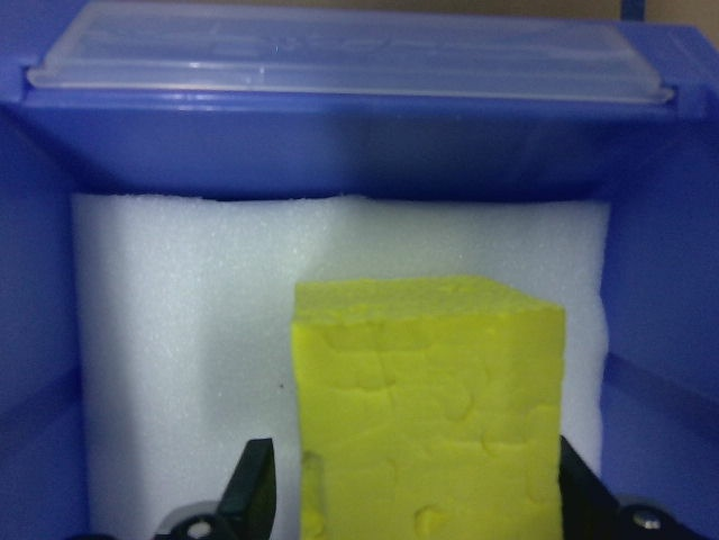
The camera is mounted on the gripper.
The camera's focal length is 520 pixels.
Taking depth into account, what's the distance between the spot at pixel (45, 378) and the spot at pixel (433, 432)?
A. 8.3 cm
B. 11.6 cm
=> B
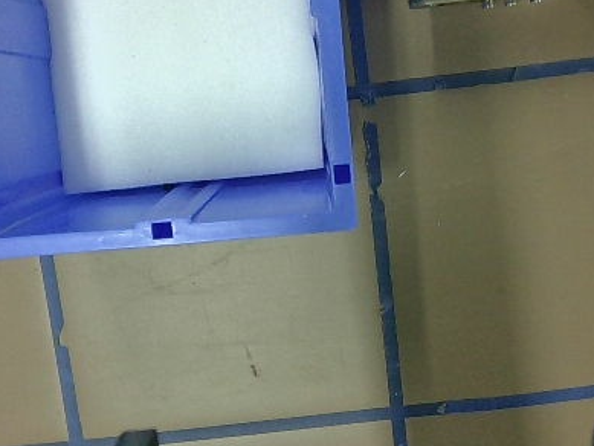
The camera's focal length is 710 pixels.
Taking depth into account, what's the distance between the spot at pixel (458, 229) and the spot at pixel (324, 257)?
A. 9.9 cm
B. 5.1 cm
=> A
